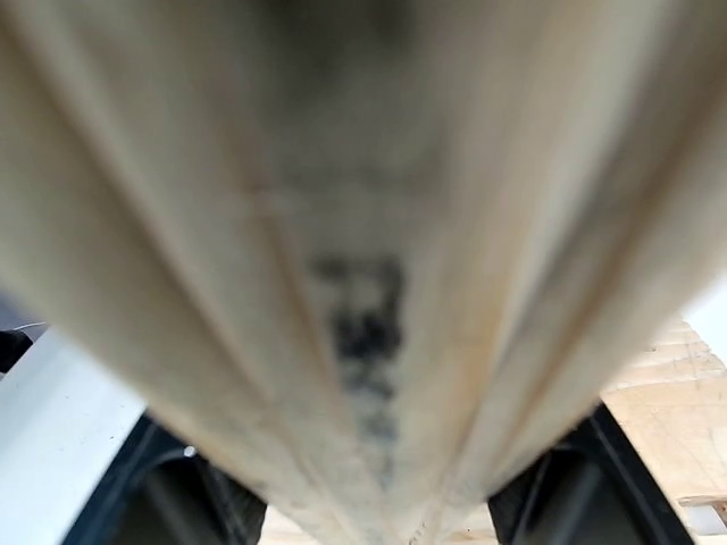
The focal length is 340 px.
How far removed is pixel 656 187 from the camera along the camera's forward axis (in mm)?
65

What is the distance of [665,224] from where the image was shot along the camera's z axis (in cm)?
6.9

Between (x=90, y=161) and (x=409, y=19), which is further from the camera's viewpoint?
(x=90, y=161)

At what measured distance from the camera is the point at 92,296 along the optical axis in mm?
80

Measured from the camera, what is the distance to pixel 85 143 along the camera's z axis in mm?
72

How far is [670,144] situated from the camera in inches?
2.45

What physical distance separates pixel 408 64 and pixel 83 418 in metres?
0.266

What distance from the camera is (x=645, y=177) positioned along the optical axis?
0.063 metres

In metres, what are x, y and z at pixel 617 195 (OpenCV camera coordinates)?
(0.045, -0.016, 0.062)

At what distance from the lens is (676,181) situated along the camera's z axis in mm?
65

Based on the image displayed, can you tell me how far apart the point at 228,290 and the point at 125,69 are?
43 millimetres

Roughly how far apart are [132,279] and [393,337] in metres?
0.057

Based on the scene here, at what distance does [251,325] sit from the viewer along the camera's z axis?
0.209ft

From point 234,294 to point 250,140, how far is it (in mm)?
28

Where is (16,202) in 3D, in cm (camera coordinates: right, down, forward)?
(-8.1, -1.9, 7.8)

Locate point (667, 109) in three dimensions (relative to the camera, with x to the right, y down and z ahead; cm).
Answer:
(5.2, -3.1, 5.9)

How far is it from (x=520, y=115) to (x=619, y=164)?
0.021 meters

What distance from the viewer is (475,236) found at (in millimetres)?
59
